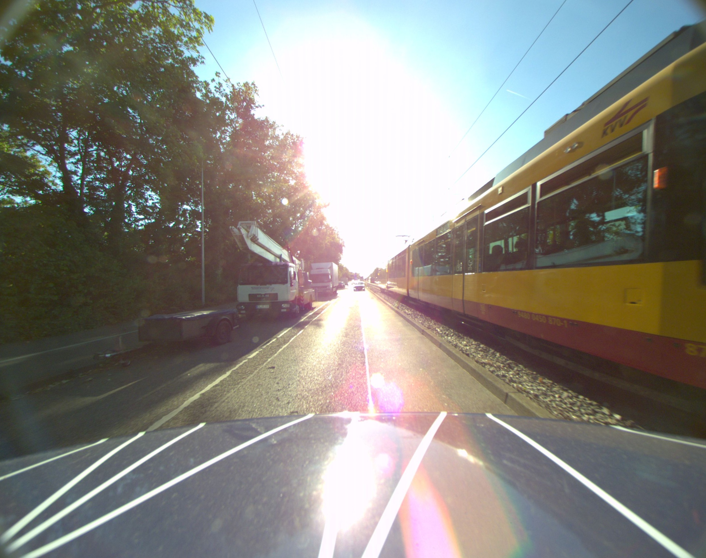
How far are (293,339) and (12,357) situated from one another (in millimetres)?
6013

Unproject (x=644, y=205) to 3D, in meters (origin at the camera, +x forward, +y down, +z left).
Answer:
(4.57, -1.33, -5.27)

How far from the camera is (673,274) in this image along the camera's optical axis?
2.13 meters

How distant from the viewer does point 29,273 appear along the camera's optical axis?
290 inches

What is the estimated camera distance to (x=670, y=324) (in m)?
2.13

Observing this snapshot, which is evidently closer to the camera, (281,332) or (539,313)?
(539,313)

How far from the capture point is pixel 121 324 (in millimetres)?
9484

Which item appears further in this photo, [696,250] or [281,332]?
[281,332]

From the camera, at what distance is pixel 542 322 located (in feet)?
11.8

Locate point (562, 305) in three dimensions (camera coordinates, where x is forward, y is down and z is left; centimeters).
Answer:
(325, 34, -270)

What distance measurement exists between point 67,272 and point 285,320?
6898mm

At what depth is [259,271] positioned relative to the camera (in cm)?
1061

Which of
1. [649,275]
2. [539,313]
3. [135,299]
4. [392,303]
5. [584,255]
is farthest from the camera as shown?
[392,303]

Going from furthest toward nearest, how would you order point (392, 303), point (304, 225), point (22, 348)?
1. point (304, 225)
2. point (392, 303)
3. point (22, 348)

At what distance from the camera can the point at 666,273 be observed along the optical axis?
2.16 metres

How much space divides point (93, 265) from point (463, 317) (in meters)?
11.7

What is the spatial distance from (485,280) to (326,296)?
931 inches

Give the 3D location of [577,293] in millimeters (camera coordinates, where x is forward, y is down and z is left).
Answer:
(3055, 175, -2709)

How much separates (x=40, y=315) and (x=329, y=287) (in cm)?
2075

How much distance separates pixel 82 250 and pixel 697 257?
13.3 m

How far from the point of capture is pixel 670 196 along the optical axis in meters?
2.13

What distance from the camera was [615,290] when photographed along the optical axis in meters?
2.59
